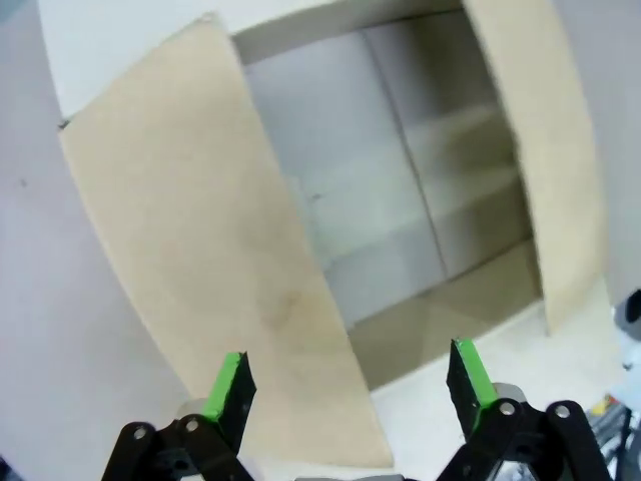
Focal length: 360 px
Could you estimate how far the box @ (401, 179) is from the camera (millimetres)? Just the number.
314
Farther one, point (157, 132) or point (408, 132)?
point (408, 132)
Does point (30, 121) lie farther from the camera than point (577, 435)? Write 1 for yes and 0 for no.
1
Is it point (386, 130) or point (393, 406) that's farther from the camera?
point (386, 130)
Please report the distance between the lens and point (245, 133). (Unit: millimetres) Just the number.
134
